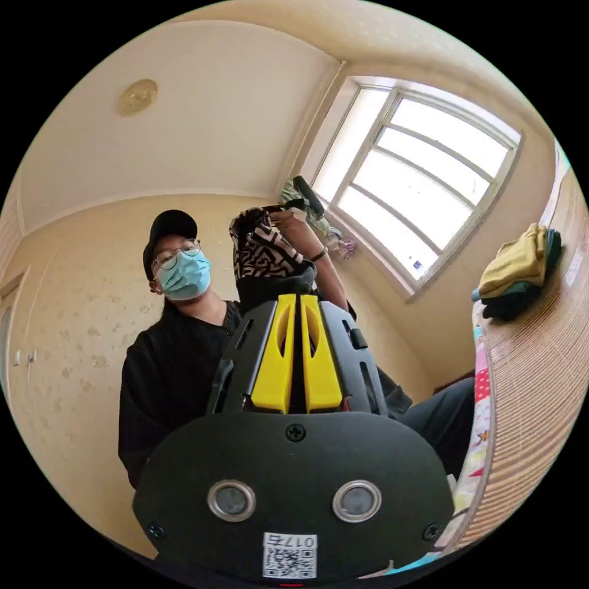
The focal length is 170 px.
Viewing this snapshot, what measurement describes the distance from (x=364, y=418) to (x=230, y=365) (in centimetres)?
5.8

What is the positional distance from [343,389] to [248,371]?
4.1 cm

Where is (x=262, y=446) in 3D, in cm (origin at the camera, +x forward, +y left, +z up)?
(4.0, 0.9, -4.3)

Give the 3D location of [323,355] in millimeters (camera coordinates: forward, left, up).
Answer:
(76, -14, -25)

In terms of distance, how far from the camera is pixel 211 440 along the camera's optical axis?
1.56 inches

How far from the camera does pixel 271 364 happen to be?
0.072 meters

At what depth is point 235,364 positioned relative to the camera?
0.071m

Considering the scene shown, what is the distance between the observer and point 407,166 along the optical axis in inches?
42.54

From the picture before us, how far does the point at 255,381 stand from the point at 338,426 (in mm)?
38

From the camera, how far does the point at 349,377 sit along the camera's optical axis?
0.213 feet

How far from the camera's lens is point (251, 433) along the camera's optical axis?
4.3 cm

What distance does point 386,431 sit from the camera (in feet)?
0.134

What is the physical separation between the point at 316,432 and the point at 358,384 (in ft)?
0.091

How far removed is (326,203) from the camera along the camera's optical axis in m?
1.959

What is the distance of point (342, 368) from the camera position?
0.226 ft

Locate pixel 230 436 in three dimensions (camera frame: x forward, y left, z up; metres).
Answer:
(0.041, 0.020, -0.042)

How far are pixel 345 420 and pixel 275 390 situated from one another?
0.096 ft
